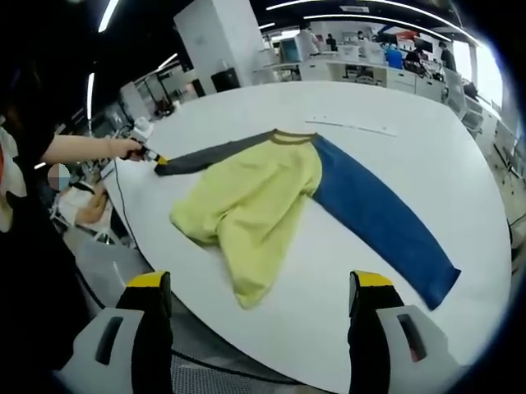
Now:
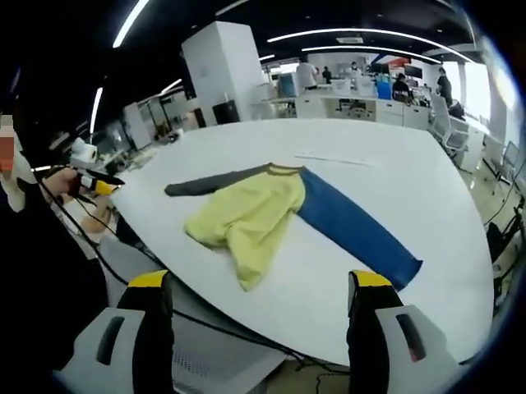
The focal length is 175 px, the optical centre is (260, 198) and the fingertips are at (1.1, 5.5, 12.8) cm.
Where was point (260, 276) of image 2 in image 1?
[262, 289]
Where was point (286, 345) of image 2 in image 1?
[291, 377]
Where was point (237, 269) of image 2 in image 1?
[232, 279]
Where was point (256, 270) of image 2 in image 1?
[257, 282]
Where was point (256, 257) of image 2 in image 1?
[257, 262]
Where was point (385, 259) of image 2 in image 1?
[420, 266]
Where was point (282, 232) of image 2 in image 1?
[293, 224]
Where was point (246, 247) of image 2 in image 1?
[244, 247]
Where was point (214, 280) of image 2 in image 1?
[206, 290]
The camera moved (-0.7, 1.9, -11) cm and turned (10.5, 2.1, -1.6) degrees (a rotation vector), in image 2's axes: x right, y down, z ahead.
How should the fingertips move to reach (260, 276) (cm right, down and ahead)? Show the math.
Same point in image 1: (262, 289)
Lens distortion: small
With the camera's turn undone = (262, 289) rotated by (-10.5, -2.1, 1.6) degrees = (252, 335)
Parallax in y = 335 - 276 = 59 px
Pixels from centre = 335 - 198 = 137 px
Depth = (focal length · move down - pixels from centre · move ahead) / parallax = (175 · 1.9 - 137 · (-11)) / 59 = (332.5 - (-1507)) / 59 = 1839.5 / 59 = 31.2 cm
Right of the camera ≈ 0.0 cm
Down from the camera ≈ 15.0 cm
Offset = (right, down, depth) - fingertips = (0.0, 15.0, 31.2) - (1.1, 5.5, 12.8) = (-1.1, 9.5, 18.4) cm
Between the fingers? no
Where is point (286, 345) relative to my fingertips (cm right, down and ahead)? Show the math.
Same point in image 1: (291, 377)
Lens distortion: too large to triangulate
Depth ≈ 19.2 cm
Right of the camera ≈ 4.0 cm
Down from the camera ≈ 22.4 cm
Offset = (right, down, depth) - fingertips = (4.0, 22.4, 19.2) - (1.1, 5.5, 12.8) = (2.9, 16.9, 6.4) cm
Between the fingers? no
